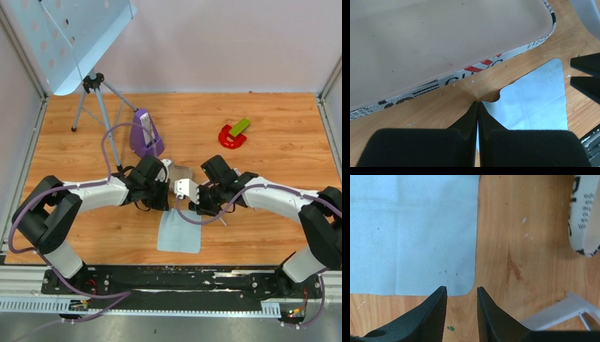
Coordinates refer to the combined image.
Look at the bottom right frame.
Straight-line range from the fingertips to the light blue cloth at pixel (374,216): 7.9 cm.
